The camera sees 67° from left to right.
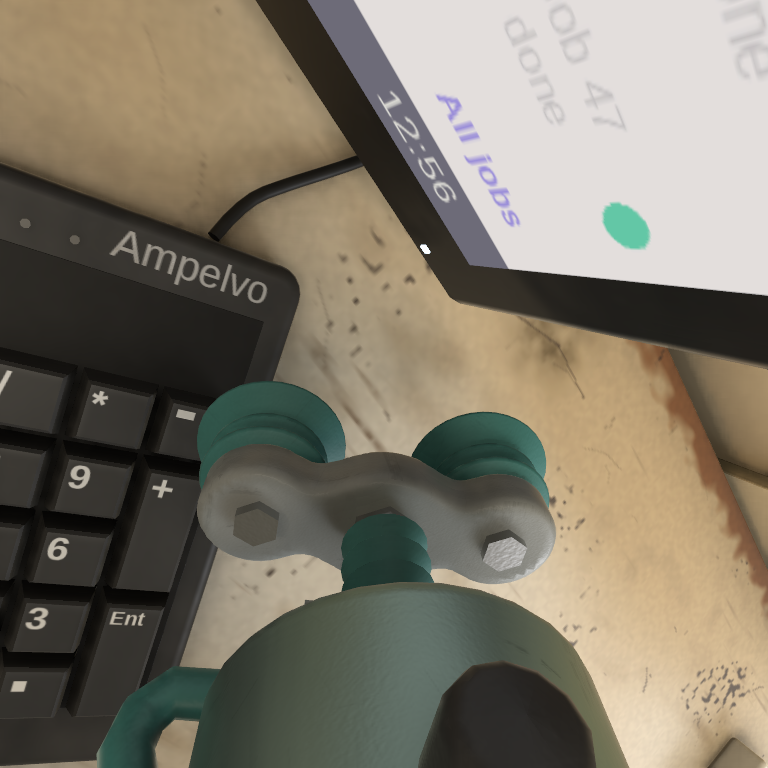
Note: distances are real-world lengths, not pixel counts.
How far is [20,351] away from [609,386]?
0.21 metres

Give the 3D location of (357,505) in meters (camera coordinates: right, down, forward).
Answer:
(-0.005, 0.023, 0.107)

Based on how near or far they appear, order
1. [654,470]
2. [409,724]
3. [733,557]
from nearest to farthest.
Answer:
[409,724], [654,470], [733,557]

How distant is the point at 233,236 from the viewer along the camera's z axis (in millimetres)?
161

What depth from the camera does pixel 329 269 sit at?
6.90 inches

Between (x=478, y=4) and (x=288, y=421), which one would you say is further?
(x=288, y=421)

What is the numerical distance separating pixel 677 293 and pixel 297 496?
0.230 feet

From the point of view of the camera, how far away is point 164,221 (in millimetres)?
153

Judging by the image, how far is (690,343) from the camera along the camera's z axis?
76 mm

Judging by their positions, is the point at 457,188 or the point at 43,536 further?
the point at 43,536

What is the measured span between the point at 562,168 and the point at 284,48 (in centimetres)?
11.7

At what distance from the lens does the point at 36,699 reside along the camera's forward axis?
148 mm

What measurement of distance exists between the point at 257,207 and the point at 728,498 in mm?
272

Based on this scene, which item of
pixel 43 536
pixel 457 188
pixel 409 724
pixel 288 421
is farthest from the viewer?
pixel 43 536

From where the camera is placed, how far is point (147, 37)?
0.14 metres

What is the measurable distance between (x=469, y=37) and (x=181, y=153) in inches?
4.23

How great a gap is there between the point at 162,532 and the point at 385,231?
109mm

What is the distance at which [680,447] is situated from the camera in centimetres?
26.8

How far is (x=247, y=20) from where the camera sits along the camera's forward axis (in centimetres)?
15.0

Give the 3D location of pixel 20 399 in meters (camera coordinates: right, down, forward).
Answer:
(-0.082, 0.004, 0.130)

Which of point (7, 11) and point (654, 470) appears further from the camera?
point (654, 470)

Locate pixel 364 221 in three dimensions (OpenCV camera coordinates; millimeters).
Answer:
(-6, -50, 176)

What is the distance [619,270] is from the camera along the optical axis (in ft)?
0.25
